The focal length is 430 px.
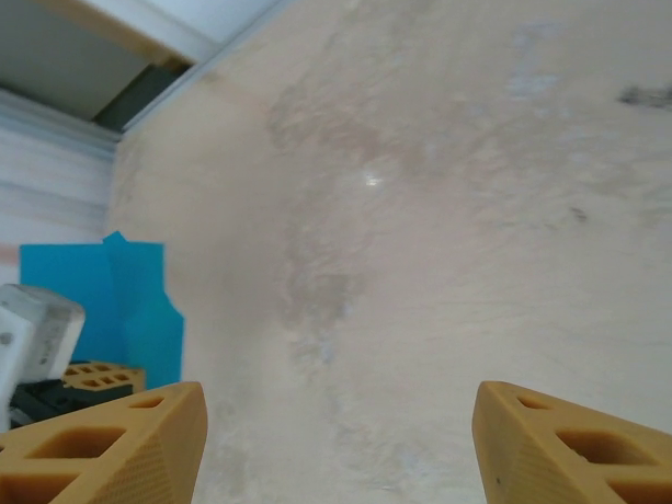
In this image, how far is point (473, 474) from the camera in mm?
263

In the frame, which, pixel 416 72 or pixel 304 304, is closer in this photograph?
pixel 416 72

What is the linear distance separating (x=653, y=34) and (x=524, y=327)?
181mm

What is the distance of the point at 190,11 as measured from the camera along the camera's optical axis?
60.3 centimetres

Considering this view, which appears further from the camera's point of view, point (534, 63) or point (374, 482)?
point (374, 482)

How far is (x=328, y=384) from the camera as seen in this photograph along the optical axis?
0.354 m

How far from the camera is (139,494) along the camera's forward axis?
0.067m

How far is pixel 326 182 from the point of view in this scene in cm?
39.8

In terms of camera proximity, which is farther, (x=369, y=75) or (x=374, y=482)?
(x=369, y=75)

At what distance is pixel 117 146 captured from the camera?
808mm

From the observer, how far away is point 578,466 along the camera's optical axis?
0.060 meters

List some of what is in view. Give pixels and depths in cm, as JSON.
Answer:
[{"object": "paper", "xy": [121, 293], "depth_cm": 30.8}]

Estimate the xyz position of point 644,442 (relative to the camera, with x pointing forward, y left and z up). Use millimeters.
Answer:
(66, -47, -29)

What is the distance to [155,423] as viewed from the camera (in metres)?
0.073

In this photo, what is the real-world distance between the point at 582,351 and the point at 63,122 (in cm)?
87.0

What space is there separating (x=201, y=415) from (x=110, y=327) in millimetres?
249

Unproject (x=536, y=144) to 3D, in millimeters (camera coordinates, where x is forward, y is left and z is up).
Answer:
(273, -128, 69)
